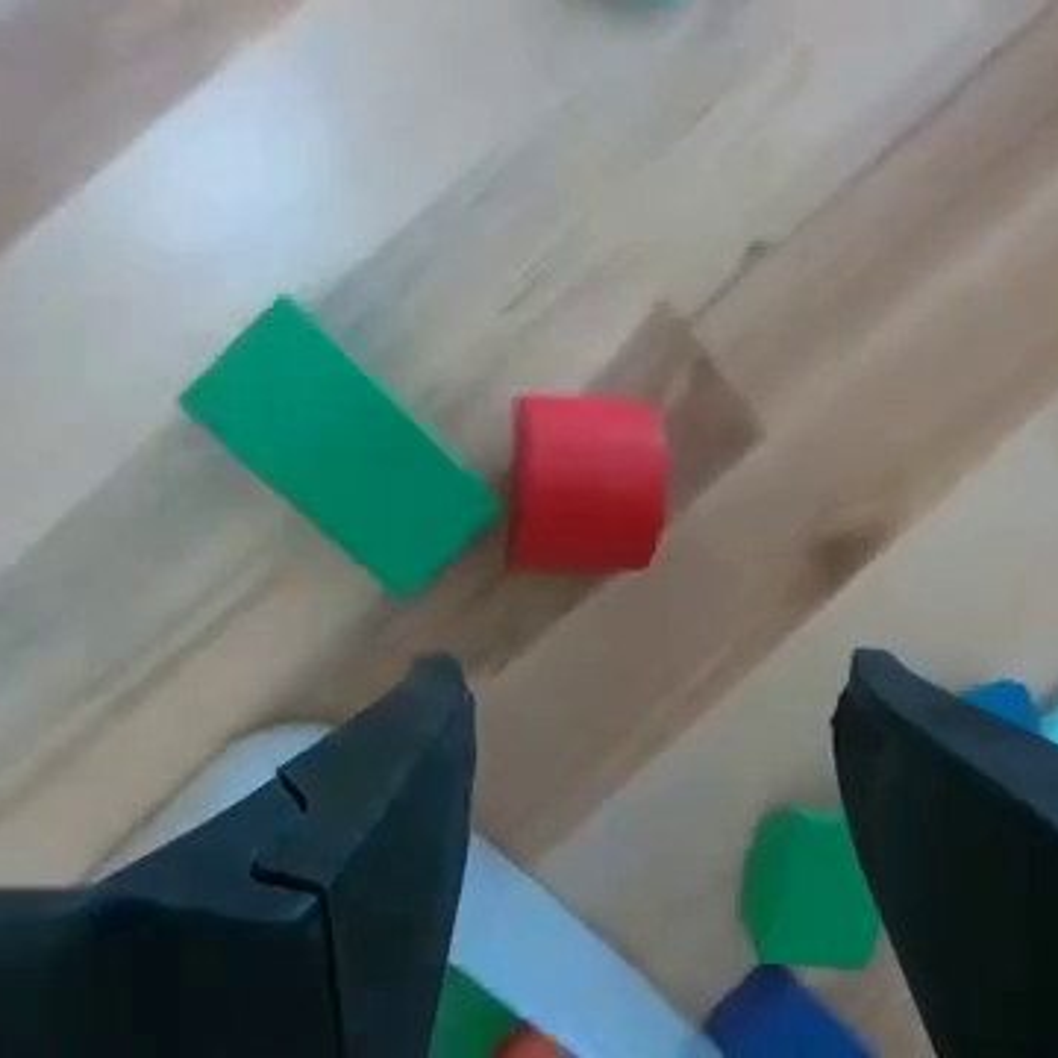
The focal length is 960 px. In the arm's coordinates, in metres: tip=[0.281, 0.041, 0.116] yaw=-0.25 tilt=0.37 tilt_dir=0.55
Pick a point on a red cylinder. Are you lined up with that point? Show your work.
Red cylinder: at (592, 439)
Spot straight below the gripper: (488, 583)
Error right in the image: about 0.018 m
Error up in the image: about 0.031 m
Image right, in the arm's axes = (cos(yaw), sin(yaw)) = (cos(-0.25), sin(-0.25)) = (0.969, -0.247)
Image up, in the arm's axes = (-sin(yaw), cos(yaw)) = (0.247, 0.969)
Move = error right * image right + error up * image up = 0.018 * (0.969, -0.247) + 0.031 * (0.247, 0.969) = (0.025, 0.026) m
Goal = tip + move = (0.281, 0.041) + (0.025, 0.026) = (0.306, 0.067) m
Distance to move = sqrt(0.025^2 + 0.026^2) = 0.036 m
Lined up (within 0.02 m)? 0.036 >= 0.02, so no
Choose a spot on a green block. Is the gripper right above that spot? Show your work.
Green block: at (283, 398)
Spot straight below the gripper: (488, 583)
Error right in the image: about -0.043 m
Error up in the image: about 0.040 m
Image right, in the arm's axes = (cos(yaw), sin(yaw)) = (cos(-0.25), sin(-0.25)) = (0.969, -0.247)
Image up, in the arm's axes = (-sin(yaw), cos(yaw)) = (0.247, 0.969)
Move = error right * image right + error up * image up = -0.043 * (0.969, -0.247) + 0.040 * (0.247, 0.969) = (-0.032, 0.049) m
Goal = tip + move = (0.281, 0.041) + (-0.032, 0.049) = (0.249, 0.090) m
Distance to move = sqrt((-0.032)^2 + 0.049^2) = 0.059 m
Lined up (within 0.02 m)? 0.059 >= 0.02, so no
